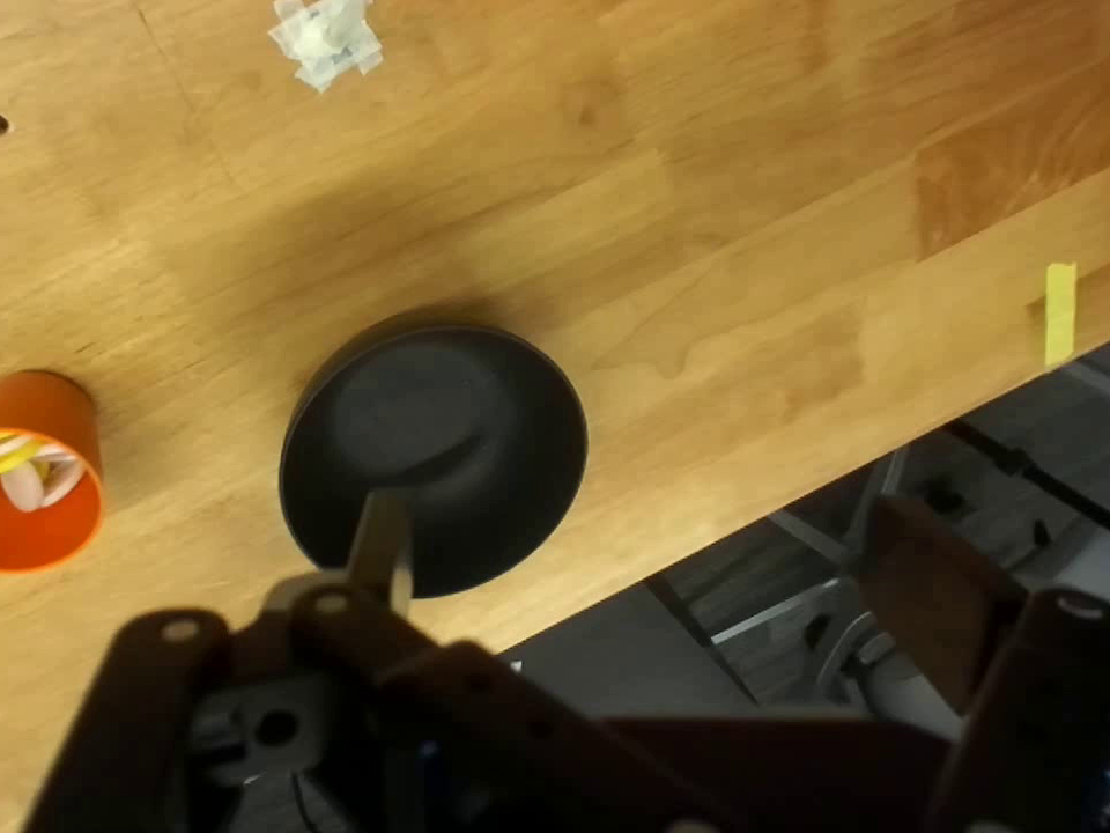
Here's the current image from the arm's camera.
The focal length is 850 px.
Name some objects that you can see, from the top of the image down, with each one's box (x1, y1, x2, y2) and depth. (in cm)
1. yellow tape strip: [1044, 263, 1078, 367]; 59.5 cm
2. black bowl: [280, 325, 587, 598]; 52.3 cm

